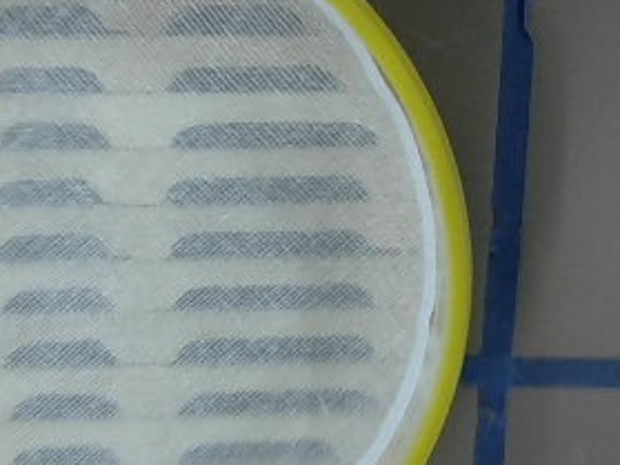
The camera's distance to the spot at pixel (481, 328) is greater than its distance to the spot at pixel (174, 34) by 51mm.
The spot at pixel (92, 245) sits 292mm from the camera.
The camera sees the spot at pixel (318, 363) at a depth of 301mm.
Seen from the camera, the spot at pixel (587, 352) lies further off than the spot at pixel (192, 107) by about 48mm.
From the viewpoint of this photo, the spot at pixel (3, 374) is 299mm away.
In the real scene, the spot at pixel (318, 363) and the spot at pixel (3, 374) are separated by 90mm, point to point.
